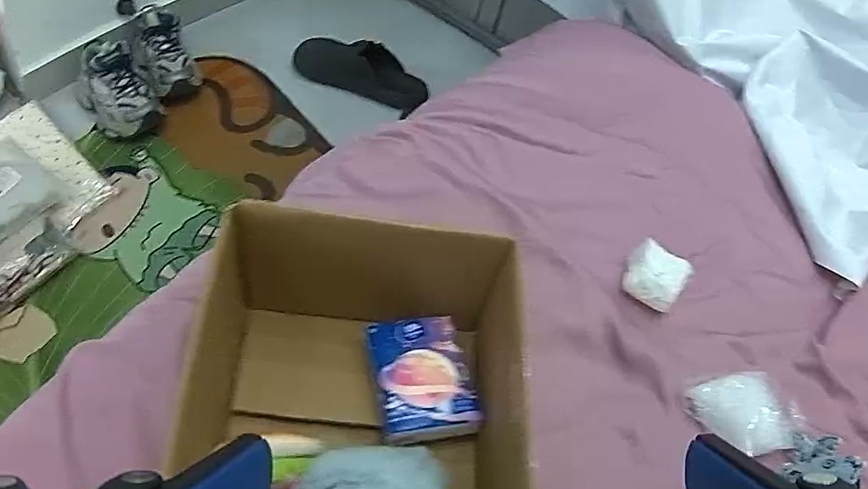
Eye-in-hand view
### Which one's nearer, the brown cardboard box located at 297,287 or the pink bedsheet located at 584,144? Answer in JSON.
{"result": "brown cardboard box"}

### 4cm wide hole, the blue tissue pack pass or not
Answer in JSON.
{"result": false}

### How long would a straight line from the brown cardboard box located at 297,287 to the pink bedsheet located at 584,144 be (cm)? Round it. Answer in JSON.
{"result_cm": 28}

